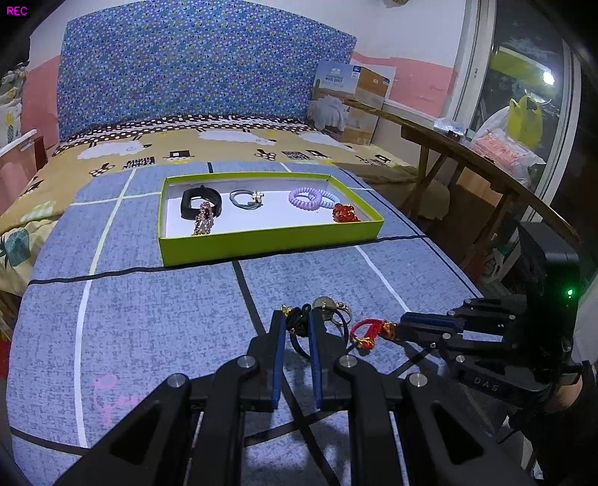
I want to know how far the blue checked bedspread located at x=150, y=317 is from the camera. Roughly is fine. about 0.15 metres
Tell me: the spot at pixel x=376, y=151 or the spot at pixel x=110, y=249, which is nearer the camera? the spot at pixel x=110, y=249
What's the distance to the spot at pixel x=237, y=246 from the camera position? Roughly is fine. about 0.22 metres
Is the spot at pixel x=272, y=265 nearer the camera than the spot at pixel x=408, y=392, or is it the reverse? the spot at pixel x=408, y=392
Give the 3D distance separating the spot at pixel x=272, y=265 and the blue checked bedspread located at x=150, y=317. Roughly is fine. about 0.13 metres
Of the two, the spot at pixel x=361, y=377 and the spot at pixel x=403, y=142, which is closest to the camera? the spot at pixel x=361, y=377
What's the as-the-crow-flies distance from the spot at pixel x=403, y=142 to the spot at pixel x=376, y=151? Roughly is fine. about 0.21 metres
